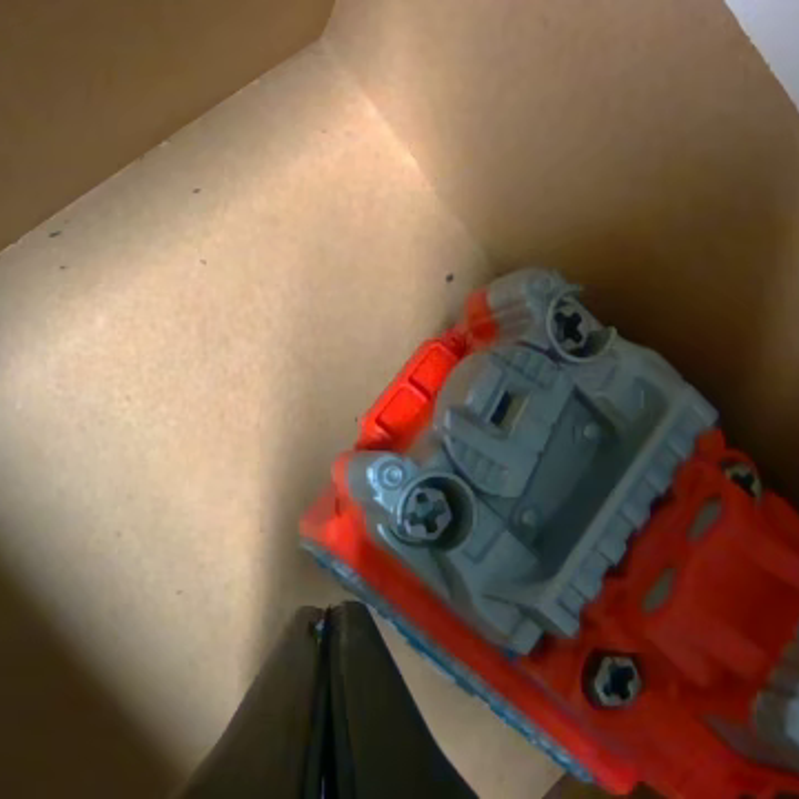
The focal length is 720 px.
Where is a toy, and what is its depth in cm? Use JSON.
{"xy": [713, 655], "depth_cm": 10.7}
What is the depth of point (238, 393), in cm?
16.5
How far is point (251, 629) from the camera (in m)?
0.16
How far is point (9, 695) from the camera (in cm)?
14.9
